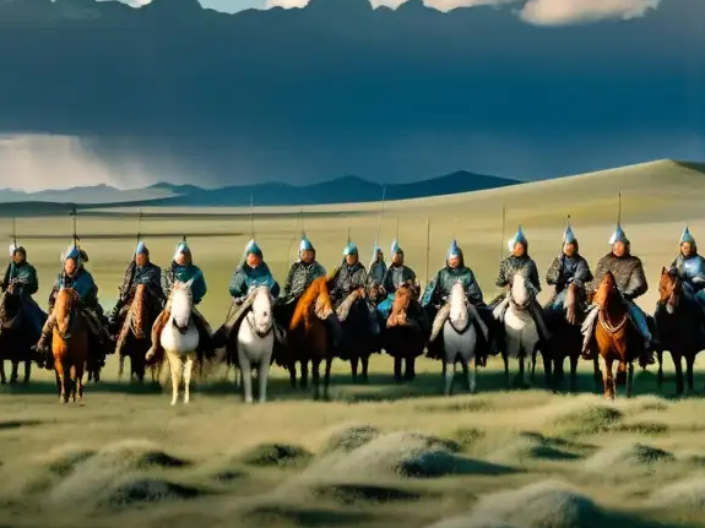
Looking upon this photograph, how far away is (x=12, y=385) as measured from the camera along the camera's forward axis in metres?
37.1

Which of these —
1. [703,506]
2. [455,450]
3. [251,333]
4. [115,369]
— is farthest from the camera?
[115,369]

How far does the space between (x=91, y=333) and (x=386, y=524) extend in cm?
1325

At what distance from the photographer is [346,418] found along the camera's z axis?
30.9 m

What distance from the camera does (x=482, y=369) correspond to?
41.1 m

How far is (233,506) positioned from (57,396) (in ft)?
42.7

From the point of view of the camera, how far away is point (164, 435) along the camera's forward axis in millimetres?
28983

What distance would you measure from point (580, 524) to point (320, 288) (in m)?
13.5

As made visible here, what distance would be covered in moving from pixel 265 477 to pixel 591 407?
6984 mm

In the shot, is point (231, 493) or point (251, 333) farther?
point (251, 333)

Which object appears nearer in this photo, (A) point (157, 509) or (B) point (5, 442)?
(A) point (157, 509)

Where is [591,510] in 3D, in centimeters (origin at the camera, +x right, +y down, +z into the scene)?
(226, 233, 2160)

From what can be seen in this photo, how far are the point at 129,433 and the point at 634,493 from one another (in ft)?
26.1

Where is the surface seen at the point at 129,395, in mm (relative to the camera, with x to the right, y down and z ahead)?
(-3418, 2009, 35135)

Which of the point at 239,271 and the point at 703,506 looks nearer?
the point at 703,506

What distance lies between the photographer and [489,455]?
27039 mm

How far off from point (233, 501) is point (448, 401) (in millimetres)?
10723

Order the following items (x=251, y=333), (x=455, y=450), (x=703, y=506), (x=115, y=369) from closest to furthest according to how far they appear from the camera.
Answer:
1. (x=703, y=506)
2. (x=455, y=450)
3. (x=251, y=333)
4. (x=115, y=369)

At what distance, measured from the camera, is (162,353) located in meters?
33.8

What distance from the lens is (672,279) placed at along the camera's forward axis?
34.8m

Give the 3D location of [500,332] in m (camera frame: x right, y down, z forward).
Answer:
(2.32, 1.07, 35.68)

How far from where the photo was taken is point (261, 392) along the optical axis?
109 feet

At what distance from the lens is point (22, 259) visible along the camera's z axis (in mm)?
37097
